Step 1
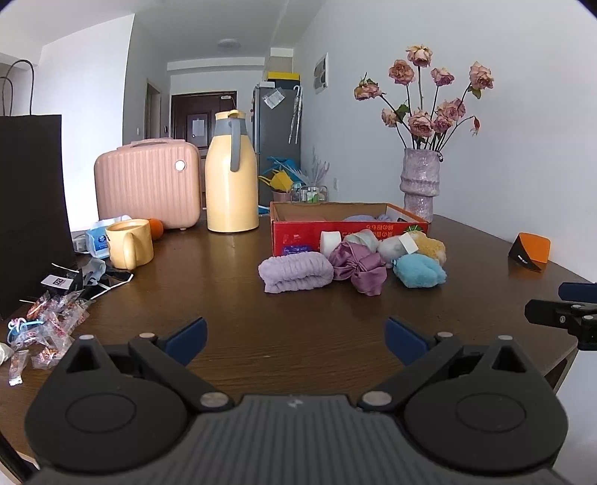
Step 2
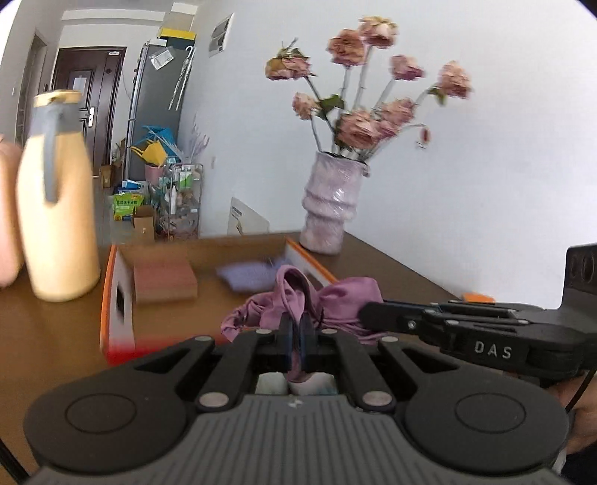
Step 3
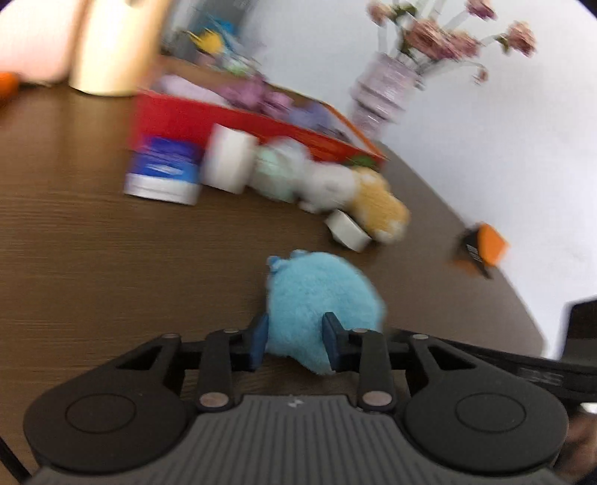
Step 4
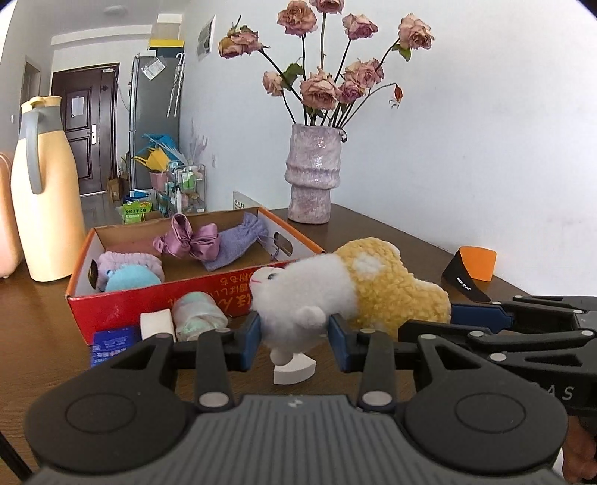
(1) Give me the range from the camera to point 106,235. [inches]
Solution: Approx. 15.8in.
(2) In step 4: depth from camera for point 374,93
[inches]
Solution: Approx. 26.5in.
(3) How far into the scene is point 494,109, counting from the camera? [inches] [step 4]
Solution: Approx. 16.6in.
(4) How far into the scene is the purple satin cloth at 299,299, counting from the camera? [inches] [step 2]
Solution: Approx. 6.0in.
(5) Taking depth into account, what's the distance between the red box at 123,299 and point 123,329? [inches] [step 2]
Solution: Approx. 2.5in.
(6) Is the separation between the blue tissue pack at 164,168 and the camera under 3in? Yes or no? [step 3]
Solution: No.
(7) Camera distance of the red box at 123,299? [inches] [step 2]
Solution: Approx. 12.9in.
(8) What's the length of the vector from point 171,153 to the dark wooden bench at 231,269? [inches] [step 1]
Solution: Approx. 14.7in.
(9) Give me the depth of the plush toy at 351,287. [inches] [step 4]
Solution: Approx. 6.7in.
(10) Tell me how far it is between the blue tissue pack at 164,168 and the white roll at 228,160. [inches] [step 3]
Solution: Approx. 2.2in.
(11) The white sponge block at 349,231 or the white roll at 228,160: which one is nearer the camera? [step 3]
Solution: The white roll.
